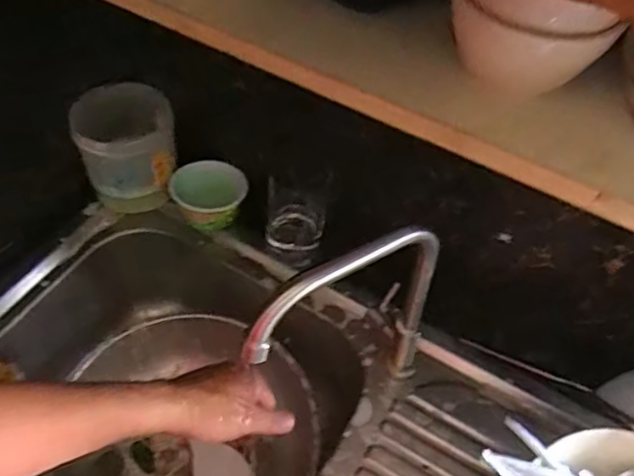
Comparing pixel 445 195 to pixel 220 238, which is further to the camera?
pixel 220 238

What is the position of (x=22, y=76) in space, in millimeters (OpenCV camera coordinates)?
(-306, -167, 601)

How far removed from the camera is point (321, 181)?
66.2 centimetres

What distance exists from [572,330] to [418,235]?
0.912 ft

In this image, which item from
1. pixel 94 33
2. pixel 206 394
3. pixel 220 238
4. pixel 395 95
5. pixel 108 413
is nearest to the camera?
pixel 395 95

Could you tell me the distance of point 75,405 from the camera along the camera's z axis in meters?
0.433

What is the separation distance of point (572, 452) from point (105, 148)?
555mm

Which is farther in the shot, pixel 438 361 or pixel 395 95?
pixel 438 361

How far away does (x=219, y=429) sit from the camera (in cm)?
49.2

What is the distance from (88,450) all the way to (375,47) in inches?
14.51

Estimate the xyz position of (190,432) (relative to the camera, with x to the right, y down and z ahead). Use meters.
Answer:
(-0.106, 0.162, 0.483)

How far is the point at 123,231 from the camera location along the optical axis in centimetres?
73.6

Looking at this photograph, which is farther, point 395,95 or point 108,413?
point 108,413

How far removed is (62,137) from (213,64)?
0.680 ft

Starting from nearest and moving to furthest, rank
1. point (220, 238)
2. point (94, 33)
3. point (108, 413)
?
point (108, 413) → point (94, 33) → point (220, 238)

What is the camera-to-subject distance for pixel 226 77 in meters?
0.665

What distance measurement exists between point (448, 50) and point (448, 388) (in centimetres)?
38.3

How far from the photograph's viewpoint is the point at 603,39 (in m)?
0.315

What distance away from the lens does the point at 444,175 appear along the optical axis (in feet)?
1.909

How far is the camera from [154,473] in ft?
2.356

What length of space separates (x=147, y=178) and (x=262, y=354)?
1.181 feet

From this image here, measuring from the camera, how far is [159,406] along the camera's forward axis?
1.527 ft

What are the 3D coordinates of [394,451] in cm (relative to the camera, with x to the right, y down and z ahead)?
(7.9, 21.7, 58.9)
